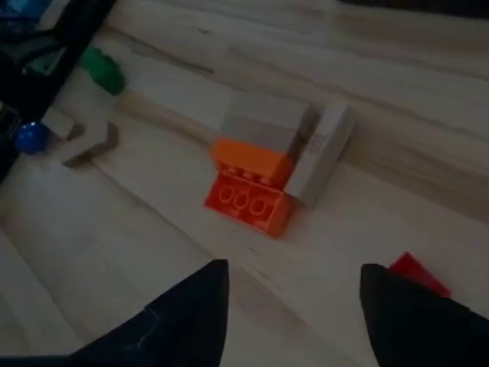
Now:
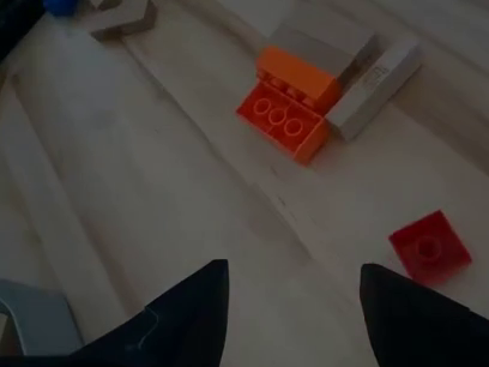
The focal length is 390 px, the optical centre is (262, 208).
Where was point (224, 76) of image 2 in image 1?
[188, 173]
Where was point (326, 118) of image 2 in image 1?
[285, 191]
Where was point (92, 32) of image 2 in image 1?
[64, 162]
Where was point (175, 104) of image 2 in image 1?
[150, 209]
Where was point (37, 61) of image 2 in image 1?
[19, 199]
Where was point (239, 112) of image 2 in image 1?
[206, 204]
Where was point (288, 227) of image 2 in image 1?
[277, 300]
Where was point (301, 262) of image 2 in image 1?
[297, 331]
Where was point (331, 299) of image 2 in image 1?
[334, 362]
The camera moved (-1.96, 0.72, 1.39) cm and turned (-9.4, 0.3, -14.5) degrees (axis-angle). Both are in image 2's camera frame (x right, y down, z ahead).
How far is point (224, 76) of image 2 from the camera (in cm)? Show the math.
Same point in image 1: (188, 173)
Lens distortion: small
Corrected for the turn = (188, 173) rotated by (9.4, -0.3, 14.5) degrees = (203, 89)
Shift in x = 203 - 224 = -21 px
Pixels from centre = 203 - 262 = -59 px
Depth = (focal length * move right - pixels from centre * move ahead) / shift = (390 * (-1.96) - (-59) * 1.39) / (-21) = (-764.4 - (-82.01)) / (-21) = -682.39 / (-21) = 32.5 cm
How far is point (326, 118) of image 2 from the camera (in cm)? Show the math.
Same point in image 1: (285, 191)
Lens distortion: small
Corrected for the turn = (285, 191) rotated by (9.4, -0.3, 14.5) degrees = (295, 133)
Shift in x = 295 - 326 = -31 px
Pixels from centre = 295 - 262 = 33 px
Depth = (focal length * move right - pixels from centre * move ahead) / shift = (390 * (-1.96) - 33 * 1.39) / (-31) = (-764.4 - 45.87) / (-31) = -810.27 / (-31) = 26.1 cm
